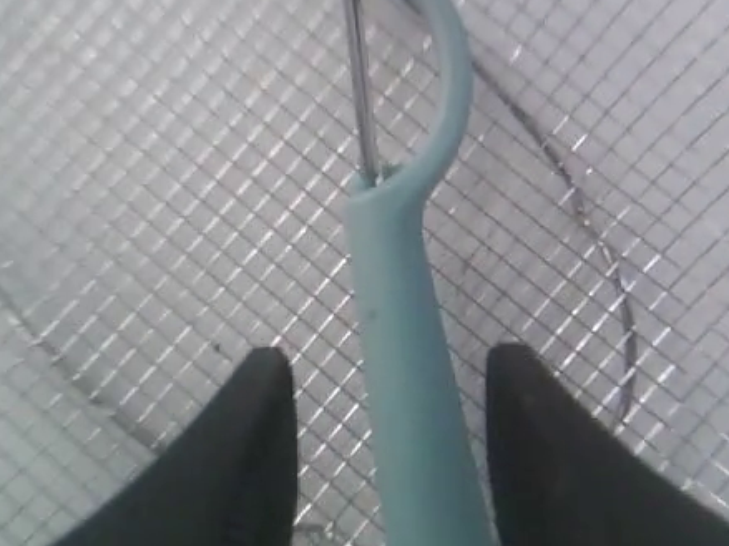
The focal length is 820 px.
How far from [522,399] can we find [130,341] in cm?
13.9

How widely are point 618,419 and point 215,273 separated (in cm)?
10.8

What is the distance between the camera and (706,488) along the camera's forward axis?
20.7cm

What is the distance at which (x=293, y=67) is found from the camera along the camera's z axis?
0.212 meters

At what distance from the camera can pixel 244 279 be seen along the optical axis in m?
0.213

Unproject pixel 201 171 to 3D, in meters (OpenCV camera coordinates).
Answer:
(-0.043, -0.027, 0.213)

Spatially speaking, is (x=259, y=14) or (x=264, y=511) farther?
(x=259, y=14)

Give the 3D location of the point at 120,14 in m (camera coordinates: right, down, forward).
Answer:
(-0.065, -0.069, 0.214)

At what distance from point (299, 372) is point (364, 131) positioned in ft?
0.209

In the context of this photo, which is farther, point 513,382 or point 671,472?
point 671,472

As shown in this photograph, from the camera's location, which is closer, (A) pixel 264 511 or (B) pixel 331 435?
(A) pixel 264 511

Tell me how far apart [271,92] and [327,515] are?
0.108m

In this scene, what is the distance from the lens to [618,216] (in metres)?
0.206

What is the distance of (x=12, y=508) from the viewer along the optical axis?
0.703 feet

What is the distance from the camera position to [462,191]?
0.689ft

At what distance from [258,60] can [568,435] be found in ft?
0.492

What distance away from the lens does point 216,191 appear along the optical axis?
213 millimetres

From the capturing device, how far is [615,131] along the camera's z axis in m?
0.204

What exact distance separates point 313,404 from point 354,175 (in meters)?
0.059

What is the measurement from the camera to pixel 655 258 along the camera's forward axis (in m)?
0.205

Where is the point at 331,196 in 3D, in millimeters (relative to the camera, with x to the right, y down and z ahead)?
(-9, -20, 212)
